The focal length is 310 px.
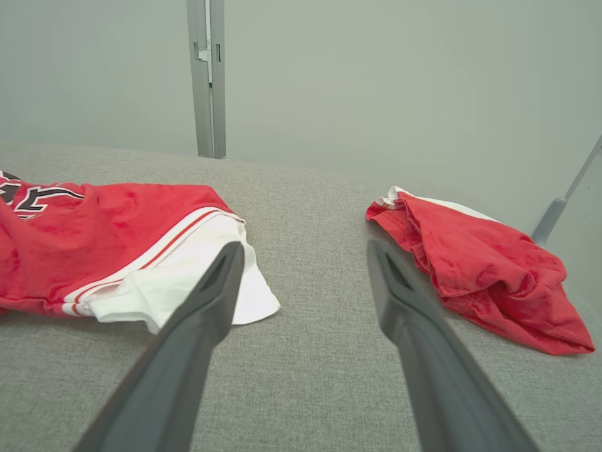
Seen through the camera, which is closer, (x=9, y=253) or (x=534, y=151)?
(x=9, y=253)

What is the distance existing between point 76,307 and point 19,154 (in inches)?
15.24

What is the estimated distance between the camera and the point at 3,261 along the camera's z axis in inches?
7.62

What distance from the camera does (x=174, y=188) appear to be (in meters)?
0.304

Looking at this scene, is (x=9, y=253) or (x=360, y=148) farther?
(x=360, y=148)

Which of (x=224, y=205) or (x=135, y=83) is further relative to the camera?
(x=135, y=83)

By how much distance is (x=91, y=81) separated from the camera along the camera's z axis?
0.705 meters

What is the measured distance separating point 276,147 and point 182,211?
1.834ft

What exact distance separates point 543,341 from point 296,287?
7.88 inches

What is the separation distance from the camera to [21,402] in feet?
0.556

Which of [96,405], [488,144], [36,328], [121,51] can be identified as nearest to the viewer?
[96,405]

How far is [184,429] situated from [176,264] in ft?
0.615

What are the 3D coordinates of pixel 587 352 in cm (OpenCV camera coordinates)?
(22.7, 10.0, 24.1)

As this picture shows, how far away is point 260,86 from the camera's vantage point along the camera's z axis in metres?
0.722

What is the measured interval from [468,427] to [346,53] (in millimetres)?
755

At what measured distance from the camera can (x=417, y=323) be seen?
0.075m

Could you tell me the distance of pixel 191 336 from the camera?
0.236ft

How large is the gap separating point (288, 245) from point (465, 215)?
0.629 ft

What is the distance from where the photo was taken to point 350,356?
21.7cm

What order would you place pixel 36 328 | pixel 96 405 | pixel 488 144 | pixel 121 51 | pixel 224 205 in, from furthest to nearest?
1. pixel 488 144
2. pixel 121 51
3. pixel 224 205
4. pixel 36 328
5. pixel 96 405

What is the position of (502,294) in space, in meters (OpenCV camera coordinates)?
(0.157, 0.054, 0.243)

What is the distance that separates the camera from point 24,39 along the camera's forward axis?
0.653 meters

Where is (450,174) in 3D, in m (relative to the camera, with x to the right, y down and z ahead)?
(0.395, -0.136, 0.822)
